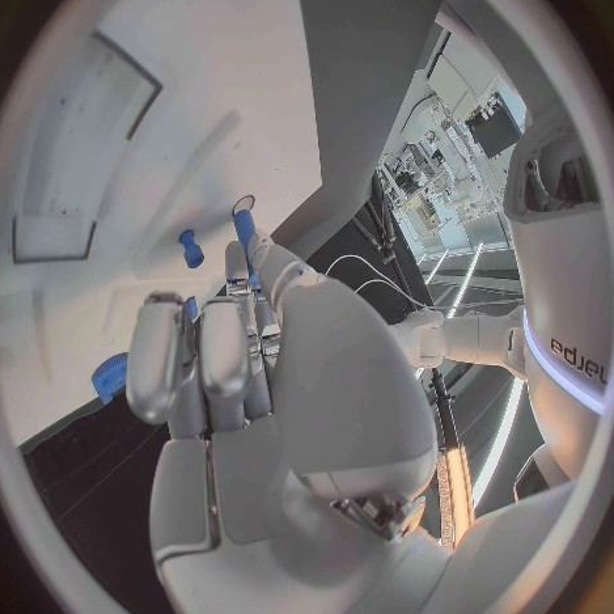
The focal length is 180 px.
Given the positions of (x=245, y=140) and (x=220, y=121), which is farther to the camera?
(x=245, y=140)

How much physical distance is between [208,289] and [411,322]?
40.6 cm

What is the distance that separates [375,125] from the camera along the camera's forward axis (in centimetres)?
16.9

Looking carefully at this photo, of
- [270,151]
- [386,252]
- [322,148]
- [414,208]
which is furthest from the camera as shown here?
[414,208]

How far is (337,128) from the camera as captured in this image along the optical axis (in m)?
0.136

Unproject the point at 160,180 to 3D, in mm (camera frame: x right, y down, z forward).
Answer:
(-73, -51, 61)

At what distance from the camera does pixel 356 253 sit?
651mm

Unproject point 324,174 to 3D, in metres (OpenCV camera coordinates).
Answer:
(0.022, -0.132, 0.198)

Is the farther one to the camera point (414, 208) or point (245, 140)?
point (414, 208)

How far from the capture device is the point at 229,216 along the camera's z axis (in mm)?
131

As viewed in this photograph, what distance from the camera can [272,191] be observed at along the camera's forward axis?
152 mm

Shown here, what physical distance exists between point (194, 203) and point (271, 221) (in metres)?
0.113

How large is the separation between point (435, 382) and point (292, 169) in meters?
0.713

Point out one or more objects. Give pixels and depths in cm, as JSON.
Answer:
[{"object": "loose blue peg", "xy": [190, 248], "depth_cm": 10.3}]

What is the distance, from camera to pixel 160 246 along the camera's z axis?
0.308ft

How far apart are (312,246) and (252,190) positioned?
0.395 meters

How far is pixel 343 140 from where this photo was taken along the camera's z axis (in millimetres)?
161

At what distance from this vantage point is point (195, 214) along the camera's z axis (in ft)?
0.326
